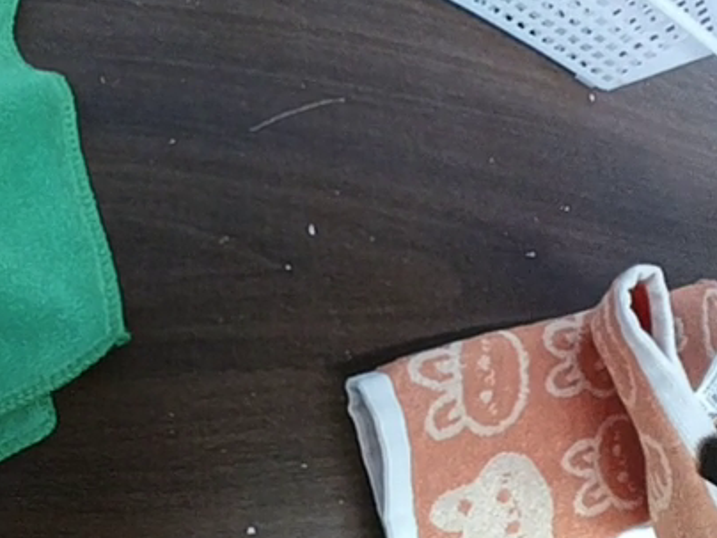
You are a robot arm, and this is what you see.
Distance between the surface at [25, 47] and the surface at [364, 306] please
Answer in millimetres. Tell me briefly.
distance from the surface at [25, 47] to the surface at [364, 306] is roughly 194 mm
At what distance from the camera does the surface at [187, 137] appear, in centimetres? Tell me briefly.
Relative to the camera, the surface at [187, 137] sits at a depth of 25 cm.
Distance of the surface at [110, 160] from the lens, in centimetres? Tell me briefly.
The surface at [110, 160] lies at roughly 23 cm from the camera.
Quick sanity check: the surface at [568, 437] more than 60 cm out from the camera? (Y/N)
N.
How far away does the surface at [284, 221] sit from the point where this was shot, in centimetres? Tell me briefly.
Measured from the camera, the surface at [284, 221] is 25 cm away.
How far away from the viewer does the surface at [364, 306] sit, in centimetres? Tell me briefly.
The depth of the surface at [364, 306] is 25 cm.
